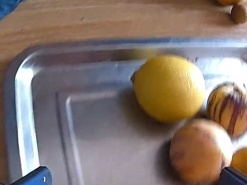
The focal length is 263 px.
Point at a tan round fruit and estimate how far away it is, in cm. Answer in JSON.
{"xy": [201, 151], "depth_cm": 18.7}
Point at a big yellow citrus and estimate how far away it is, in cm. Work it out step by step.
Position in the image: (169, 87)
Opposite edges: (135, 96), (204, 79)
Span in the image = √((204 - 135)² + (96 - 79)²) = 71 px
True span ≈ 6.0 cm
Depth = focal length · true span / span in the image = 263 · 6.0 / 71 = 22.2 cm
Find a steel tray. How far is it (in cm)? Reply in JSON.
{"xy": [16, 108], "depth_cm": 19.3}
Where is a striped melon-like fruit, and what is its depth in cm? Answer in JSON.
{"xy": [231, 108], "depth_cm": 21.5}
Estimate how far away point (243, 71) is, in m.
0.30
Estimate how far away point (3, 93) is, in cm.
19.6
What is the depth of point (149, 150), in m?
0.22
